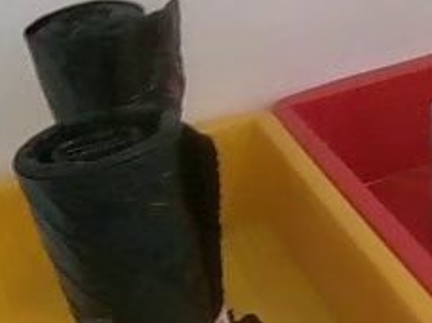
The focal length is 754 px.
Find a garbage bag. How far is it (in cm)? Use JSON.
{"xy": [141, 282], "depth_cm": 21.5}
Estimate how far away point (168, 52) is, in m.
0.297
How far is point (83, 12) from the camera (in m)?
0.299
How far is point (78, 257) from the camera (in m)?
0.208
